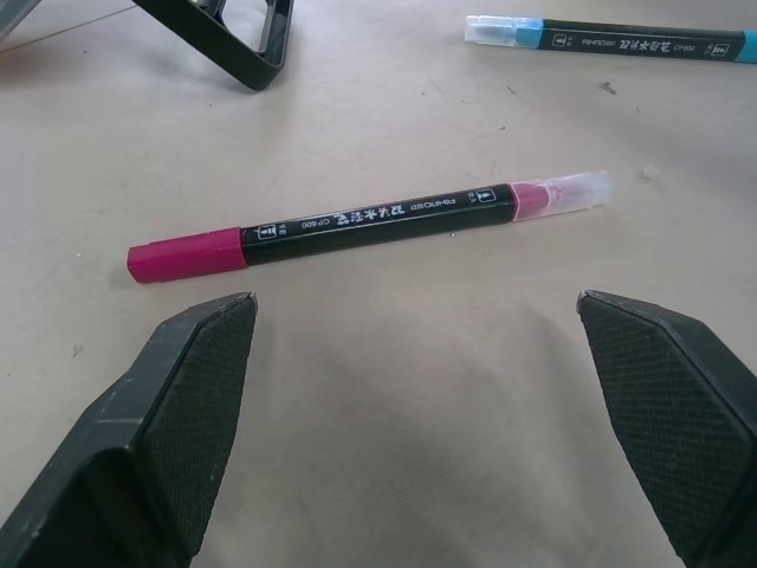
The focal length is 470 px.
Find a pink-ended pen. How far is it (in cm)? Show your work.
Pixel: (355, 219)
Endpoints: (127, 267), (610, 186)
Span in the image = sqrt((610 - 127)^2 + (267 - 186)^2) = 490 px
Physical span ≈ 13.9 cm
Distance from the camera = focal length * physical span / span in the image = 470 * 13.9 / 490 = 13.3 cm
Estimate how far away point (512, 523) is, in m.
0.09
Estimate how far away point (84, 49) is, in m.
0.20
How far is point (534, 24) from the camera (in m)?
0.19
